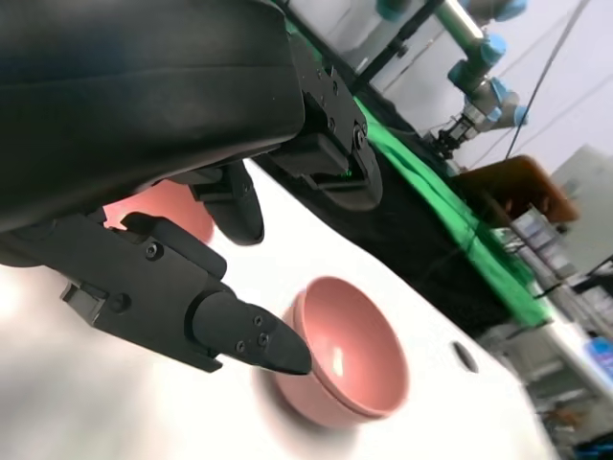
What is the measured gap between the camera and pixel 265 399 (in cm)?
31.2

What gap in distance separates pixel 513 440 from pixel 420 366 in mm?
218

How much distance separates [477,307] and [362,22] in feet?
4.161

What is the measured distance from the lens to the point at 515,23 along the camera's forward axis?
1.724 metres

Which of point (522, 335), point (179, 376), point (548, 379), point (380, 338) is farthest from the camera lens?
point (548, 379)

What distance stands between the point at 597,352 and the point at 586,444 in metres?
1.724

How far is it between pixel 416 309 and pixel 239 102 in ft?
2.173

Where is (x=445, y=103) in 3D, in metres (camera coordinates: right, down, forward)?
(0.572, -0.538, 1.613)

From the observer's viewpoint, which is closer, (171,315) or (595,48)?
(171,315)

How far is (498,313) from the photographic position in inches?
42.03

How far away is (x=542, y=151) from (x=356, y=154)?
2.292m

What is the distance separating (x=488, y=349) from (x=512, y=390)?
39.4 cm

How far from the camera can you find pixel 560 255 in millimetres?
1064

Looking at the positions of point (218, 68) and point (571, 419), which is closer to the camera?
point (218, 68)

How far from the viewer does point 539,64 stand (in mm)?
1769

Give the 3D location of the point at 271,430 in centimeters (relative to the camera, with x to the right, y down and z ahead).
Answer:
(-3.1, 15.7, 29.5)

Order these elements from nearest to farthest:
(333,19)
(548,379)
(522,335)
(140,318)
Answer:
(140,318)
(522,335)
(548,379)
(333,19)

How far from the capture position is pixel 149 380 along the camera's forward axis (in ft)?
0.835

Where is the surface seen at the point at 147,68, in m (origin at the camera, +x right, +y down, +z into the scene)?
(-0.026, -0.025, 0.059)

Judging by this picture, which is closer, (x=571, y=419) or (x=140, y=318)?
(x=140, y=318)

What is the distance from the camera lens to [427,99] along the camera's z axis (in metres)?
1.607

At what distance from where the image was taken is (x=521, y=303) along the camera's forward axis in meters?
1.037

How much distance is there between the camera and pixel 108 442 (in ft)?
0.704
